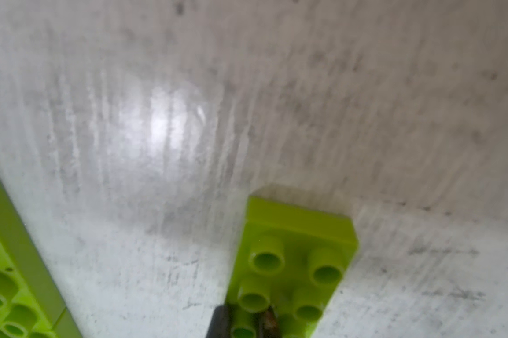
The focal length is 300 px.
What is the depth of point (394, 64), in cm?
6.9
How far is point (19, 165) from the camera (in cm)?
8.7
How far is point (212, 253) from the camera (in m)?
0.10
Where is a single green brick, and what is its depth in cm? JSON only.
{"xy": [298, 246], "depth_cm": 8.1}
